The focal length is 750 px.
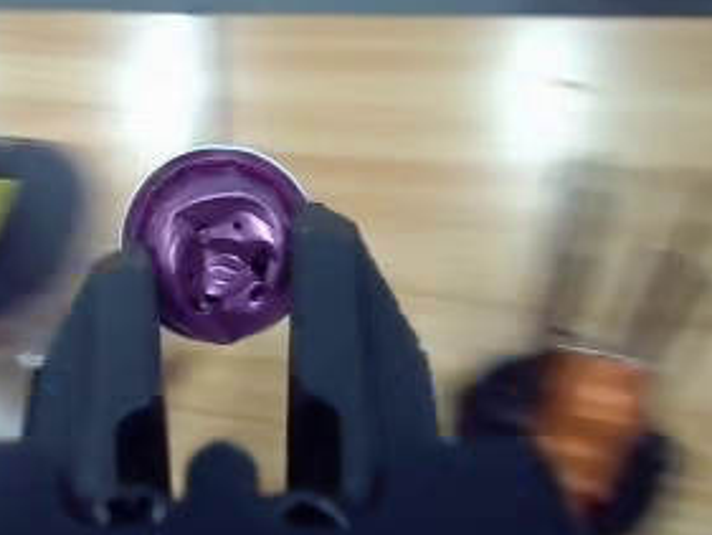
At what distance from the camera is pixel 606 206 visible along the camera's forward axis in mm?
523

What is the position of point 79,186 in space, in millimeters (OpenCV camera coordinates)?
(-123, -37, 322)

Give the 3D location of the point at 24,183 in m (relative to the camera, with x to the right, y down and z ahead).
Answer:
(-0.150, -0.038, 0.323)

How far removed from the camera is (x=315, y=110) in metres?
0.584

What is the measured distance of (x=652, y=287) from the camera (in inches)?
19.21

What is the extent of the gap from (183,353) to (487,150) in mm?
256

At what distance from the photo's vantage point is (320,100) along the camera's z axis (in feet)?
1.932

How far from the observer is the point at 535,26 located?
625 millimetres

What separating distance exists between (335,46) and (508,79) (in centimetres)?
13.8

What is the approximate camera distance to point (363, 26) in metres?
0.636

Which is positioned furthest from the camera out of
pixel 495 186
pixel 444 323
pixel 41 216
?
pixel 495 186

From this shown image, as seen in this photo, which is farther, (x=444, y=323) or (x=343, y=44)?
(x=343, y=44)

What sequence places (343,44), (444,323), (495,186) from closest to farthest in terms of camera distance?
(444,323) < (495,186) < (343,44)

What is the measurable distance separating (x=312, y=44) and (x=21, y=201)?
36.5 centimetres

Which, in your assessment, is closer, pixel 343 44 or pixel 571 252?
pixel 571 252

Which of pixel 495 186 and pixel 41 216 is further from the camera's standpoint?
pixel 495 186

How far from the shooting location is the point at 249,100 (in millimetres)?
592

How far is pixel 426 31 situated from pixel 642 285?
27.0cm

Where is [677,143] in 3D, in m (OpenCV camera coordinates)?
(0.212, -0.083, 0.553)

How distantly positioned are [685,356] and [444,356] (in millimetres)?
130

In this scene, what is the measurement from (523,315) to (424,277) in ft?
0.205

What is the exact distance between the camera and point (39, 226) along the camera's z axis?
0.310m

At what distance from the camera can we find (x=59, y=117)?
0.592 meters
